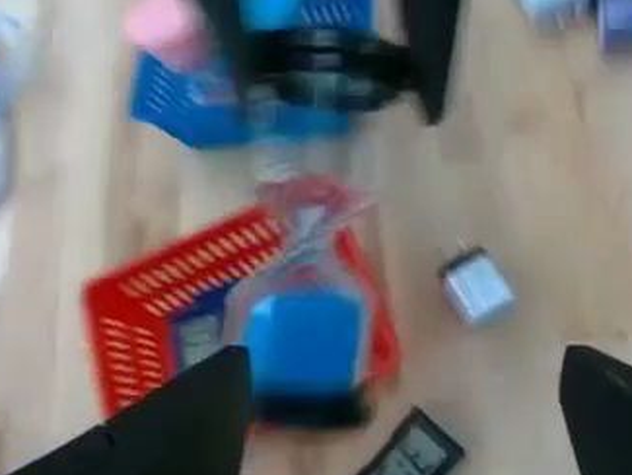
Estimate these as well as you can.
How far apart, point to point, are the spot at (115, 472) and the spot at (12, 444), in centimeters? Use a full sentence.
The spot at (115, 472) and the spot at (12, 444) sit about 37.7 cm from each other.
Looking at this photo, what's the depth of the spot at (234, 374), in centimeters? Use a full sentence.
Looking through the camera, the spot at (234, 374) is about 9.5 cm away.
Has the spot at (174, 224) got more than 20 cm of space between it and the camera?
Yes
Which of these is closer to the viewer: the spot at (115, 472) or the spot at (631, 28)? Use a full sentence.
Of the spot at (115, 472) and the spot at (631, 28), the camera is closer to the spot at (115, 472).
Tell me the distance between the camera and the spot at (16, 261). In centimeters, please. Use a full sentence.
The depth at the spot at (16, 261) is 44.4 cm.
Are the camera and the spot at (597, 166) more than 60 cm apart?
No
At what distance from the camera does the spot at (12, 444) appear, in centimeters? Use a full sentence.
The photo places the spot at (12, 444) at a depth of 38.8 cm.
